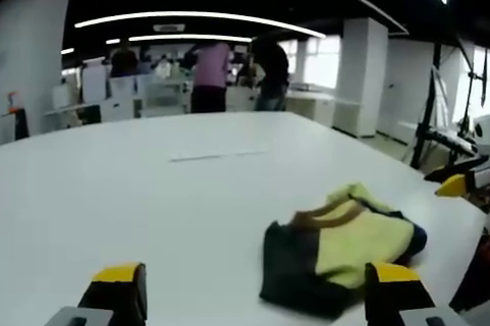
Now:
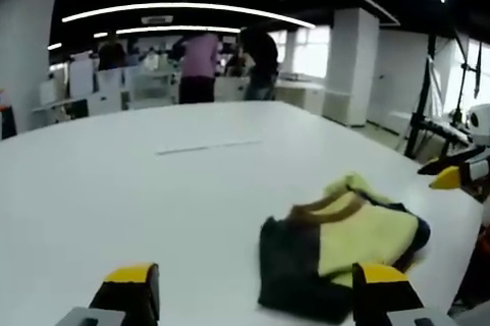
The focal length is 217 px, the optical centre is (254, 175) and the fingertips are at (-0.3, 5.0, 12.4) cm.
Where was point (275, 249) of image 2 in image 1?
[278, 250]
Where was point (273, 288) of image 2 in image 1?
[276, 286]
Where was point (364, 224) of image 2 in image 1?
[362, 230]
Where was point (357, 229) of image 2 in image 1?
[355, 234]
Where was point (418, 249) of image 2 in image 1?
[414, 254]
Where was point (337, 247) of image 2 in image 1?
[335, 250]
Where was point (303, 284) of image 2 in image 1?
[301, 283]
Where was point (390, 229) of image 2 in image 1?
[387, 235]
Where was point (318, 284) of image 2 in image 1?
[315, 283]
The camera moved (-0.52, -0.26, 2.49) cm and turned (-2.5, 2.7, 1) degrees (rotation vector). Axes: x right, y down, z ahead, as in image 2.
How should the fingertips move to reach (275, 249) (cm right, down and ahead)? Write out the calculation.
Match in image 1: (278, 250)
Lens distortion: too large to triangulate
Estimated depth ≈ 23.9 cm
Right of the camera ≈ 2.4 cm
Down from the camera ≈ 8.5 cm
Offset = (right, down, depth) - fingertips = (2.4, 8.5, 23.9) - (-0.3, 5.0, 12.4) = (2.7, 3.5, 11.5) cm
Would closing now pinch that exact spot? no
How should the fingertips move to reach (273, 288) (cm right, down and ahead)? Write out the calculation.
Match in image 1: (276, 286)
Lens distortion: too large to triangulate
Estimated depth ≈ 19.8 cm
Right of the camera ≈ 1.9 cm
Down from the camera ≈ 11.6 cm
Offset = (right, down, depth) - fingertips = (1.9, 11.6, 19.8) - (-0.3, 5.0, 12.4) = (2.2, 6.6, 7.4) cm
Would closing now pinch that exact spot? no
